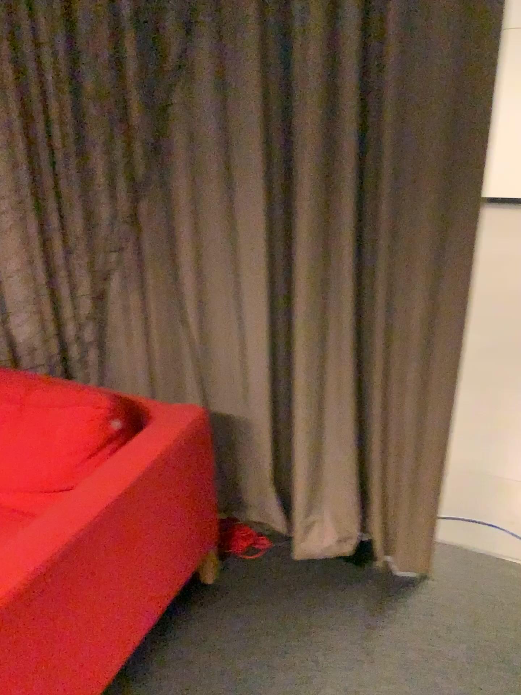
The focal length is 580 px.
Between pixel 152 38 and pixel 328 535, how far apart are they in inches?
63.1

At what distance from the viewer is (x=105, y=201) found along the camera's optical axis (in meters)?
1.73

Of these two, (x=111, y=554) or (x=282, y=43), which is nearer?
(x=111, y=554)

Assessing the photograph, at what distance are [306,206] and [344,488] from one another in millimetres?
943

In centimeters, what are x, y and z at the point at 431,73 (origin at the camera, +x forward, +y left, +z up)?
(134, -40, 62)

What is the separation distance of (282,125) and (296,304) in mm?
496

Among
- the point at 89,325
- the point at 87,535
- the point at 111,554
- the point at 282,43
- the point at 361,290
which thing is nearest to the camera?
the point at 87,535

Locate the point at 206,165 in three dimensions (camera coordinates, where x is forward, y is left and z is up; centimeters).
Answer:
(165, 15, 50)

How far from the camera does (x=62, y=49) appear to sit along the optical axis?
1.63m

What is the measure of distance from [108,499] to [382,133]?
3.62 feet

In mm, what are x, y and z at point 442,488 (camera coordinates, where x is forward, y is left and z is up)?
(2293, -727, -591)

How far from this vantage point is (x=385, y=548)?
1.89 meters

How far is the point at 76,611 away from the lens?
1291 millimetres

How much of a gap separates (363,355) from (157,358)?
2.20 feet

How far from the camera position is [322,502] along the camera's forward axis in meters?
1.91

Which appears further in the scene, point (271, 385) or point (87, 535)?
point (271, 385)

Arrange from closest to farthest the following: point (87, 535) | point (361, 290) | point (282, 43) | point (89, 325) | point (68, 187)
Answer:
point (87, 535) < point (282, 43) < point (361, 290) < point (68, 187) < point (89, 325)

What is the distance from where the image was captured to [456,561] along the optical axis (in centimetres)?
195

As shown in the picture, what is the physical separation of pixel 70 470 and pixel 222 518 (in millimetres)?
768

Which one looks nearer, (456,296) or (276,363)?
(456,296)

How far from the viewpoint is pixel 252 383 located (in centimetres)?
182

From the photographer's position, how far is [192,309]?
1.84 m

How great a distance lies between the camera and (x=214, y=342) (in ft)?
6.10
